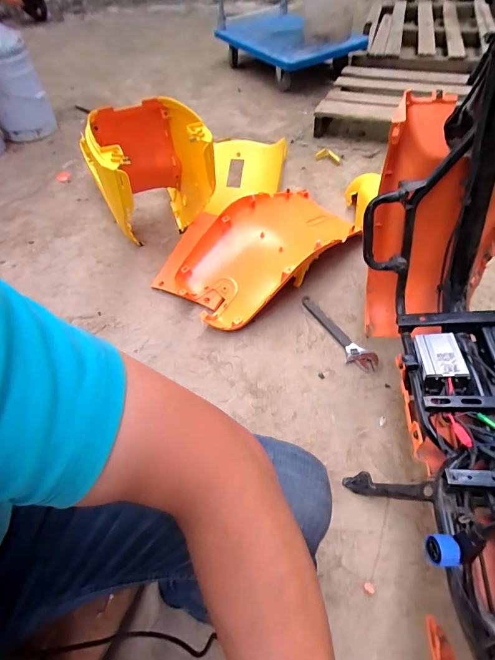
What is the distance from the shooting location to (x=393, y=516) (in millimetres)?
681

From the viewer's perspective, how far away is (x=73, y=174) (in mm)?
1551

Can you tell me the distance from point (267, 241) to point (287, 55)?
1.333m

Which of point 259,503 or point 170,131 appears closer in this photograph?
point 259,503

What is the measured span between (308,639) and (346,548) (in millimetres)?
544

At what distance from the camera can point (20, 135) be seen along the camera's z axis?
5.935 ft

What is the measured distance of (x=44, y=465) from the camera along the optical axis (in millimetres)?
159

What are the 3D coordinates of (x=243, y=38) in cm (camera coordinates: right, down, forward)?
(-2.5, -179.1, 213.9)

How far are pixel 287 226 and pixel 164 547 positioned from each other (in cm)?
98.2

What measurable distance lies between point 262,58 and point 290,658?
249.2 cm

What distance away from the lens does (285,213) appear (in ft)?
3.672

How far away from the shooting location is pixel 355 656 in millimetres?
556

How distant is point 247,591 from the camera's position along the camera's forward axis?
0.195 m

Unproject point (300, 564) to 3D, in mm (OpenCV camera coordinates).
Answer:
(32, 140, 208)

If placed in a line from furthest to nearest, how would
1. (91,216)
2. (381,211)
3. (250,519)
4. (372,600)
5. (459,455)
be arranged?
1. (91,216)
2. (381,211)
3. (372,600)
4. (459,455)
5. (250,519)

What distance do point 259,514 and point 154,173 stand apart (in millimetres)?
1170

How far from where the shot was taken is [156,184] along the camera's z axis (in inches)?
47.88

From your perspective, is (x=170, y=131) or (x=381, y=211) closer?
(x=381, y=211)

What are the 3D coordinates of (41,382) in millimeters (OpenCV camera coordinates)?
(-94, 24, 158)

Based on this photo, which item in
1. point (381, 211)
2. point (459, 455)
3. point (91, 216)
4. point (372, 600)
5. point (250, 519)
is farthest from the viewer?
point (91, 216)

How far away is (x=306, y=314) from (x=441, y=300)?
1.226 feet

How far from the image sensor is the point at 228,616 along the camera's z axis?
0.200 m

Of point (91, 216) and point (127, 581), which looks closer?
point (127, 581)
